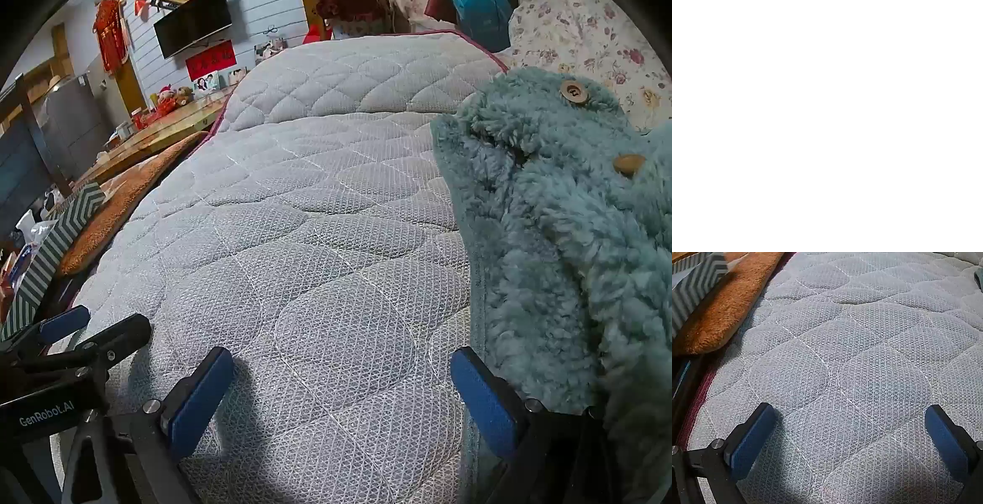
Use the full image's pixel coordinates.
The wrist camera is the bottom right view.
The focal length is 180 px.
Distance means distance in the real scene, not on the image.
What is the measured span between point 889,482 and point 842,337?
4.14 inches

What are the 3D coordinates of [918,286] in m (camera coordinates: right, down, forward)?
(0.108, -0.109, 0.180)

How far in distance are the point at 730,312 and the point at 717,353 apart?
38 millimetres

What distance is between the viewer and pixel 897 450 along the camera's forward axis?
3.56 inches

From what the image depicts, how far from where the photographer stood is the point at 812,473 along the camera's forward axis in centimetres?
8.9

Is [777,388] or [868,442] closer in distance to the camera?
[868,442]

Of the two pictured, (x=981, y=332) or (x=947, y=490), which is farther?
(x=981, y=332)

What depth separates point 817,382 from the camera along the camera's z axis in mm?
118

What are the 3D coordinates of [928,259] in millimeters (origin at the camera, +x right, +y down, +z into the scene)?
(182, -216, 245)

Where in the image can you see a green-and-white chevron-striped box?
[673,303]

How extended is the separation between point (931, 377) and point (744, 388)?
132 millimetres

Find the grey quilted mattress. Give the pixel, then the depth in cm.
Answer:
(852, 318), 14.8 cm

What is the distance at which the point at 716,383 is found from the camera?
12.7cm

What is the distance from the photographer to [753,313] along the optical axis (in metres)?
0.165

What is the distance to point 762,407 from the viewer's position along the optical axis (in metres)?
0.101

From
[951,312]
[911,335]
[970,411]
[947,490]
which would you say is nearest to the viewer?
[947,490]

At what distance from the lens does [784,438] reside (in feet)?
0.330

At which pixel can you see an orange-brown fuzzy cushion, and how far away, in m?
(739, 294), 0.157 m

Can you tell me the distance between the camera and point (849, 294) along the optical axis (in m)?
0.169

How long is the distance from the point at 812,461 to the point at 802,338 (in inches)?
3.58
